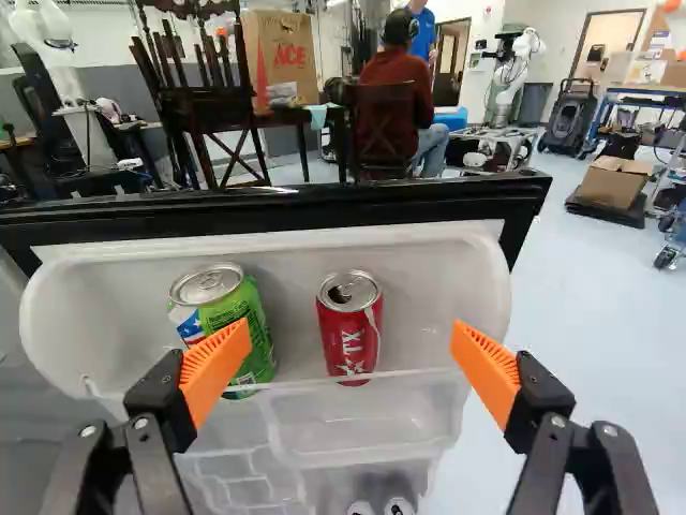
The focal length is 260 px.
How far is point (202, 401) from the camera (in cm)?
12.2
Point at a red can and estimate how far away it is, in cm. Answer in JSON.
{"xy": [351, 332], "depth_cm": 20.1}
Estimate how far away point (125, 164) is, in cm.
118.8
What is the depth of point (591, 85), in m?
3.184
